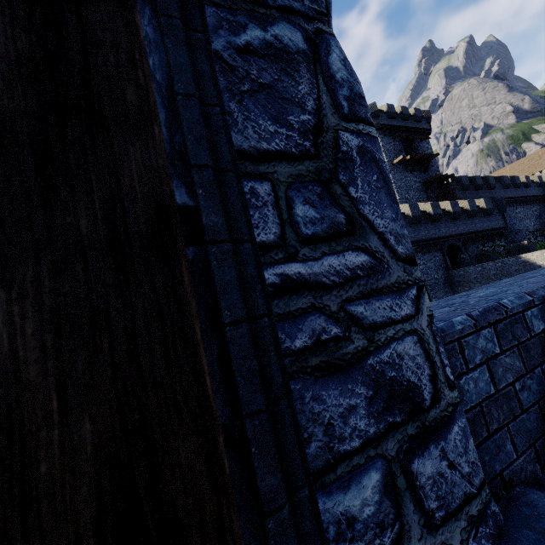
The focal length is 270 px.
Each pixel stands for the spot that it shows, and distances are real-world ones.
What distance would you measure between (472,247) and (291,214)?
34.5 m

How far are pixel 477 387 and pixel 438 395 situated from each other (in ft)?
1.61

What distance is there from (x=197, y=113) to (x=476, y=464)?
1912 millimetres

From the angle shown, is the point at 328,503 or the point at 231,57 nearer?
the point at 328,503

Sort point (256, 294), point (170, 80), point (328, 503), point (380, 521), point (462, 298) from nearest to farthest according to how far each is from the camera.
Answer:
point (256, 294) → point (170, 80) → point (328, 503) → point (380, 521) → point (462, 298)

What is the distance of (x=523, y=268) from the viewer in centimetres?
2062

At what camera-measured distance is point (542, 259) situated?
19547mm

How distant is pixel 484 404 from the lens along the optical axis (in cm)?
160

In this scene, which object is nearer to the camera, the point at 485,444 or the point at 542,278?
the point at 485,444

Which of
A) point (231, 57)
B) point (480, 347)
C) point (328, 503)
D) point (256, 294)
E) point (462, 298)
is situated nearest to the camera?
point (256, 294)

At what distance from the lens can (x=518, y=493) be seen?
150 centimetres

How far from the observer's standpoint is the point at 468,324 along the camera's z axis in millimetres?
1696

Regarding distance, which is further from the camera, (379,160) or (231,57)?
(379,160)

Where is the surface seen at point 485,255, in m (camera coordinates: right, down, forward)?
(20.74, -1.61, 26.50)

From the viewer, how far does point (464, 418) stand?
139cm

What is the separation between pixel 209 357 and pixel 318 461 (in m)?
0.76

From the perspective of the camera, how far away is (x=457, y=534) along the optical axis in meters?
1.20

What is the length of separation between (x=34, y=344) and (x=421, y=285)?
5.20ft

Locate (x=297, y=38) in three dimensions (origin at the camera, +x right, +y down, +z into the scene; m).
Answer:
(0.14, -1.27, 1.48)

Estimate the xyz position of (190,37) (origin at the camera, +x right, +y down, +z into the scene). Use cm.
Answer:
(-21, -61, 71)

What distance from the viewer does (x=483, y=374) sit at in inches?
64.9

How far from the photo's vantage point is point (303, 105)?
1.39 meters

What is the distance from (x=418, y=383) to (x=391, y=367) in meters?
0.18
